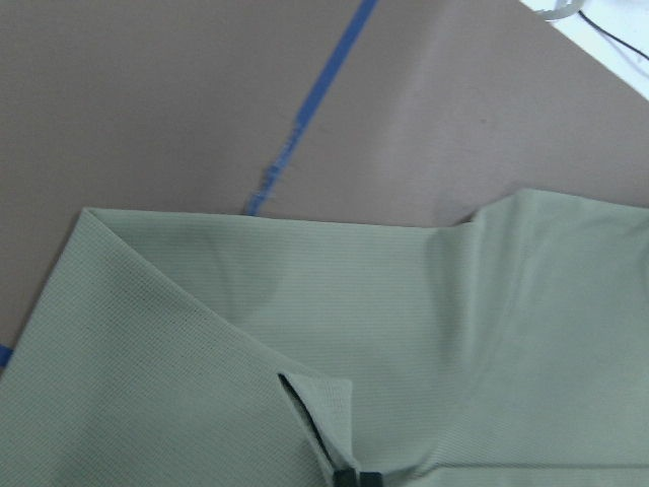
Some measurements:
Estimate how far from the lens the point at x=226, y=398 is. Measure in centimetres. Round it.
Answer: 28 centimetres.
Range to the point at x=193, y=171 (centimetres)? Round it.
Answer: 29 centimetres.
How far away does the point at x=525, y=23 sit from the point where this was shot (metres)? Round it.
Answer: 0.39 metres.
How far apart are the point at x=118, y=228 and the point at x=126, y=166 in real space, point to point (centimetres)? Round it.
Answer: 4 centimetres.
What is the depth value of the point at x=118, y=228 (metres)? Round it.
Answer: 0.27 metres.
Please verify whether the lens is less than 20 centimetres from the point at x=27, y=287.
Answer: No.
